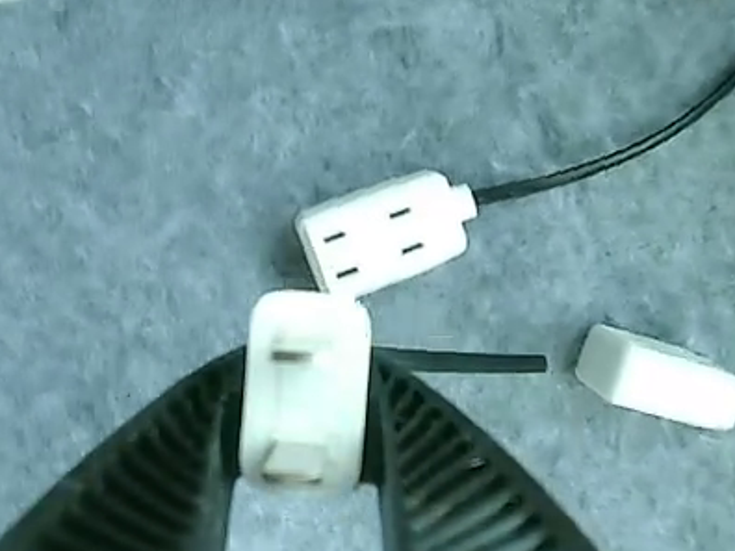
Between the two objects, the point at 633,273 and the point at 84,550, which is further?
the point at 633,273

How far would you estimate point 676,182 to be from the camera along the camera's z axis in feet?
0.967

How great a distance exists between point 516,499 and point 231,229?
18.2cm

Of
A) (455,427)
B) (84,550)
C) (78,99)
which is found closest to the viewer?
(84,550)

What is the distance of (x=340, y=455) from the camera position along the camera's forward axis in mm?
119

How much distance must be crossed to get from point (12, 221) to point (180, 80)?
66 mm

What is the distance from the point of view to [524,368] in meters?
0.290

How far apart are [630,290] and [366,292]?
0.328ft

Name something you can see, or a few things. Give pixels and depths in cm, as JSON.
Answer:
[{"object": "white plug", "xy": [299, 394], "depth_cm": 11.9}, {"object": "two-outlet socket", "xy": [386, 236], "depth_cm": 25.5}]

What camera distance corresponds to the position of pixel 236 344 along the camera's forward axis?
10.58 inches

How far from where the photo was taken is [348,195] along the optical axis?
263mm

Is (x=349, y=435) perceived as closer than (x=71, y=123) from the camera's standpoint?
Yes

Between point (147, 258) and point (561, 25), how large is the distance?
0.157 meters

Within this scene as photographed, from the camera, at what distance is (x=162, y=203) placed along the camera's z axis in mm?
260

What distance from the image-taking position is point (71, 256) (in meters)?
0.257

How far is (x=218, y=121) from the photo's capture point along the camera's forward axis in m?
0.260

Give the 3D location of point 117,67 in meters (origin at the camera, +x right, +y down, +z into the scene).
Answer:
(-0.076, -0.064, 0.252)

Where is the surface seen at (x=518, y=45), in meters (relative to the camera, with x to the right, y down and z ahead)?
(0.051, -0.077, 0.276)
